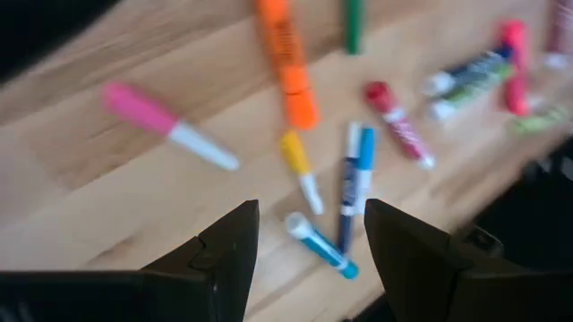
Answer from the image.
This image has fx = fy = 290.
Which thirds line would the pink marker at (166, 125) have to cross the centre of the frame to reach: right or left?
right
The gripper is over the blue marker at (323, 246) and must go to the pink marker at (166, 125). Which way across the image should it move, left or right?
left
